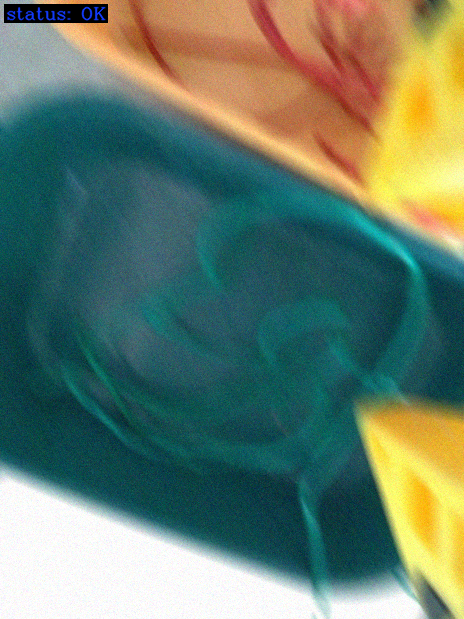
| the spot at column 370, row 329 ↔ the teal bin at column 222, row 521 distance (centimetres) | 12.7 |
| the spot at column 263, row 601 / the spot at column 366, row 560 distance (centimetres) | 12.4 |
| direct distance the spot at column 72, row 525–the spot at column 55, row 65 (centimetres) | 27.6 |
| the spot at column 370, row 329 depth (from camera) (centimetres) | 21.4 |
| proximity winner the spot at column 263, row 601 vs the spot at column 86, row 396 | spot at column 86, row 396 |
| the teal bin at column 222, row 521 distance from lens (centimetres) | 18.3 |
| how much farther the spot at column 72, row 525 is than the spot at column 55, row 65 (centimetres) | 6.3 |
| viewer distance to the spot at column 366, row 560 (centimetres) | 18.3 |
